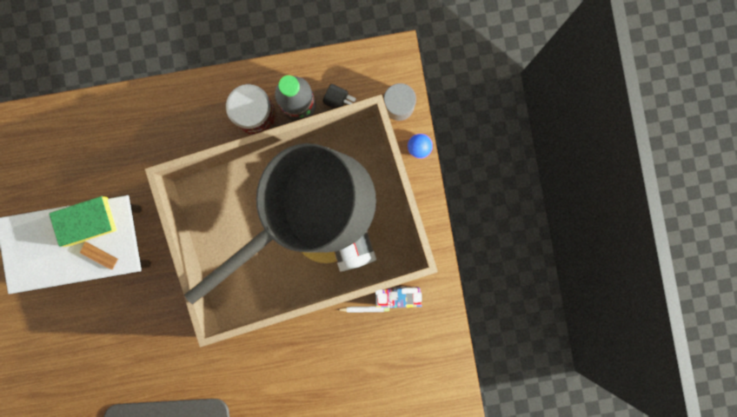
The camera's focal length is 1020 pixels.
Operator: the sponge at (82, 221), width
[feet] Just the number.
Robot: 0.2
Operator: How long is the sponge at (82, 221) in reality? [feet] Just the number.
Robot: 0.3
